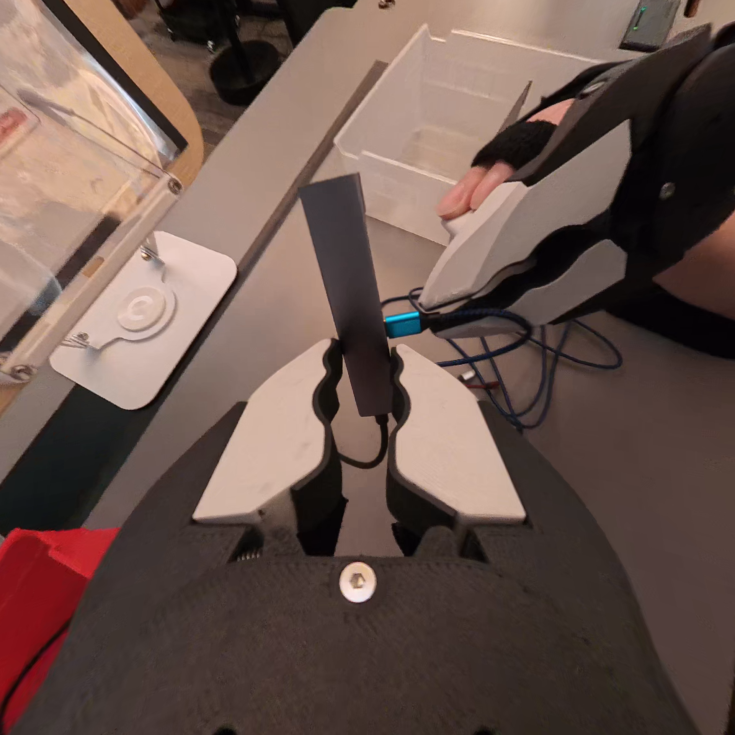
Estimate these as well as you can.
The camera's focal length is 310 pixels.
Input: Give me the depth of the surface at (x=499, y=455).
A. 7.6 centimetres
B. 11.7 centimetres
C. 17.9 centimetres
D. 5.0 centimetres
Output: A
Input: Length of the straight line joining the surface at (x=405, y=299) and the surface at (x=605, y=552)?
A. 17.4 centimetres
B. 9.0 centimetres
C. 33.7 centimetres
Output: C
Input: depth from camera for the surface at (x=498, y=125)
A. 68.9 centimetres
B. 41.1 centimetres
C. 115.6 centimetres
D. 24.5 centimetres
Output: B
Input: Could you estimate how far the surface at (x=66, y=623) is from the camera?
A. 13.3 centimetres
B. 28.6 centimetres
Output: B
